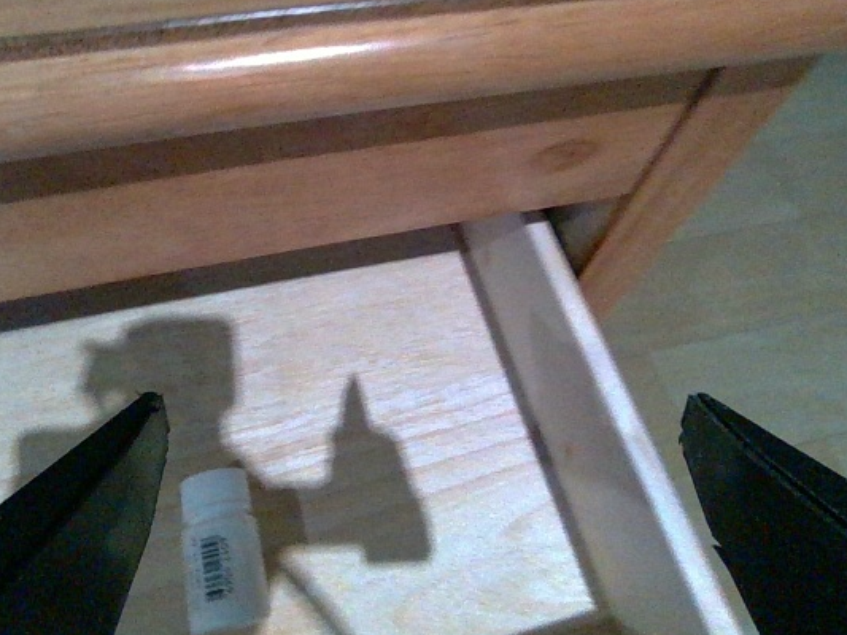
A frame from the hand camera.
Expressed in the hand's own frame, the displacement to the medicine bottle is 6.2 cm left, 13.7 cm down and 7.6 cm forward.
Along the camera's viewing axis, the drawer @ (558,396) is 27.4 cm out.
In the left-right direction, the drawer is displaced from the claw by 7.4 cm right.
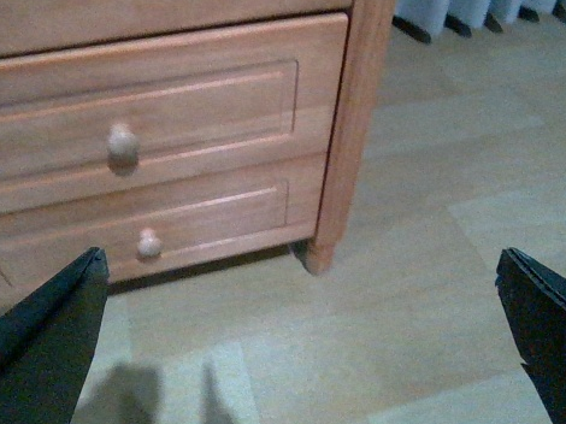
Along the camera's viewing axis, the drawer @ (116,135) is 37.7 cm out.
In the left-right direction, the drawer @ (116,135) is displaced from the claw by 12.2 cm left.
